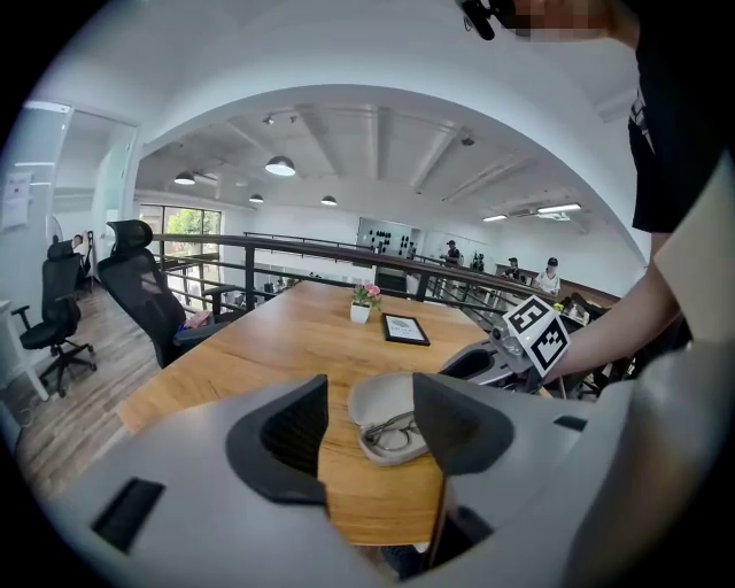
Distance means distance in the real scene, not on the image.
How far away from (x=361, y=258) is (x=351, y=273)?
4.400 meters

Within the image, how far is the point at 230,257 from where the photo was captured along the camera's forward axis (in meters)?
4.938

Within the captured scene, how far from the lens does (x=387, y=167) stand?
448.1cm

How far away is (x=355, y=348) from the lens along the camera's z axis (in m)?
0.473

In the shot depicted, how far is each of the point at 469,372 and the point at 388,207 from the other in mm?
6034

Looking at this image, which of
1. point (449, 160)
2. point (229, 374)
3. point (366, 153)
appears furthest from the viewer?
point (366, 153)

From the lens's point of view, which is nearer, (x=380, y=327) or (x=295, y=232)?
(x=380, y=327)

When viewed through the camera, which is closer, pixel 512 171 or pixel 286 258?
pixel 512 171

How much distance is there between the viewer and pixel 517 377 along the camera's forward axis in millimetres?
173

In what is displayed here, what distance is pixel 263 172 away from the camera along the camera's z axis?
4804mm

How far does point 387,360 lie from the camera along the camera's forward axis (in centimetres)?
44.7

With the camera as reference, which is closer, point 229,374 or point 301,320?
point 229,374

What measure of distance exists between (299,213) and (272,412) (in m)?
6.709

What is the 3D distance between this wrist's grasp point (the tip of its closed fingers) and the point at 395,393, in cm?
24.3

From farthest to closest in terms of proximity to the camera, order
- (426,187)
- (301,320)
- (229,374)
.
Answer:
(426,187) > (301,320) > (229,374)

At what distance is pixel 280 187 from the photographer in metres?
5.253

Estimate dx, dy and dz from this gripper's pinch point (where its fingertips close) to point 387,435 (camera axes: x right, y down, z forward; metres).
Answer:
(0.022, 0.172, 0.115)

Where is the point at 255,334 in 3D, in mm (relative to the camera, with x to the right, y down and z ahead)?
(-317, 121, 431)

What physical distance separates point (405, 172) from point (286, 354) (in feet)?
19.014

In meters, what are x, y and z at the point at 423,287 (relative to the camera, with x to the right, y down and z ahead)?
(0.370, -0.029, 1.138)

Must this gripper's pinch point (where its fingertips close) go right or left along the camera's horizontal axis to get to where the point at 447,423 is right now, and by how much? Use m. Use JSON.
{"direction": "right", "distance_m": 0.028}

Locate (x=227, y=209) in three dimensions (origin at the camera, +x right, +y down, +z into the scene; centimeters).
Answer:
(-481.0, -283.2, 465.6)

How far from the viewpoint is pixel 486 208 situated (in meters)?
5.146

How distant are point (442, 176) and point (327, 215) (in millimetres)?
3879

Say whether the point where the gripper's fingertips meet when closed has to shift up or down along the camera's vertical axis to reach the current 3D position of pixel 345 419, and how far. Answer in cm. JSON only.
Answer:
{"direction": "down", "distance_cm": 16.6}

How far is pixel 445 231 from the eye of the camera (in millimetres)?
5597

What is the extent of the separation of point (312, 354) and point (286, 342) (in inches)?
3.37
